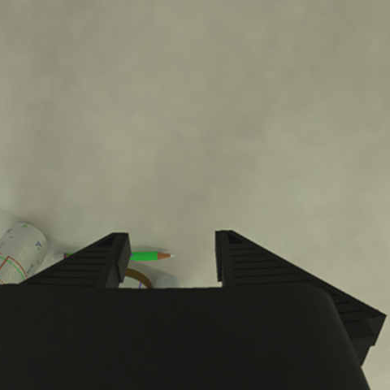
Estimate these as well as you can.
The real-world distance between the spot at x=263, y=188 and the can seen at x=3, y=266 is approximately 26 cm.
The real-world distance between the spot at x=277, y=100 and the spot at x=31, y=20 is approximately 24 cm.
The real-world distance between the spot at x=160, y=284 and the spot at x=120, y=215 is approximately 9 cm.
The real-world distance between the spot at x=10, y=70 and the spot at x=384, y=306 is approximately 52 cm.
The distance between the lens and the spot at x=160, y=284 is 37 cm.
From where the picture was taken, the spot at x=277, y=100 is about 30 cm away.
